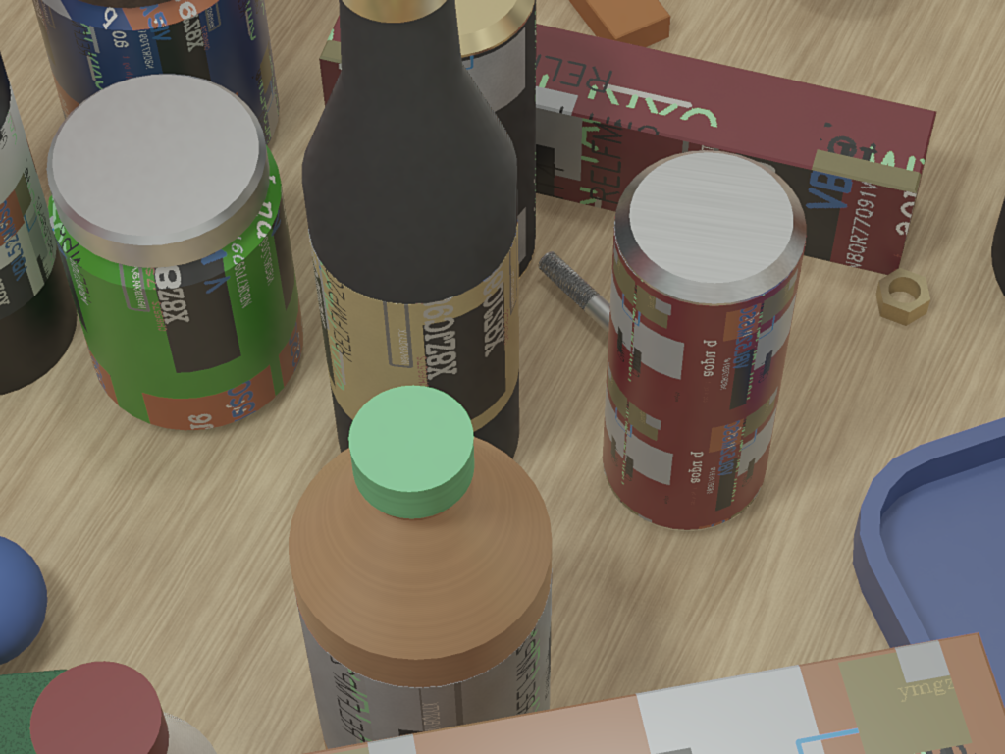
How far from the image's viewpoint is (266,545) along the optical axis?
2.324ft

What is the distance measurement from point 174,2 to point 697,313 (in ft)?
0.70

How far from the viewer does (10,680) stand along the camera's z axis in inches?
25.77

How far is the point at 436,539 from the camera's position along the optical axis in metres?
0.55

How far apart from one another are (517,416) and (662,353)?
99 mm

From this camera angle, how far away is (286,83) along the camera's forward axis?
0.81 metres

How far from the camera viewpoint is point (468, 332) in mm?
638

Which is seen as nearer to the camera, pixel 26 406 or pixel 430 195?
pixel 430 195

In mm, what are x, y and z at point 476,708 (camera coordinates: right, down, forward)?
(-7, 88, 589)

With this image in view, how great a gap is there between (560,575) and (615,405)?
2.51 inches

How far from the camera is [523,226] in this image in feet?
2.42

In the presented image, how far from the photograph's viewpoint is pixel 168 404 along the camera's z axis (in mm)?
713

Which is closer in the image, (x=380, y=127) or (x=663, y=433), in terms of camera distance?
(x=380, y=127)

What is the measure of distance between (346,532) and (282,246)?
0.16 metres

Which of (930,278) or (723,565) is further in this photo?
(930,278)

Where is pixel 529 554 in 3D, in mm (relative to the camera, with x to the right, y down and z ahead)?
(7, 45, 566)

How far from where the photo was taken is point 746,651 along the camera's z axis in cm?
68.6
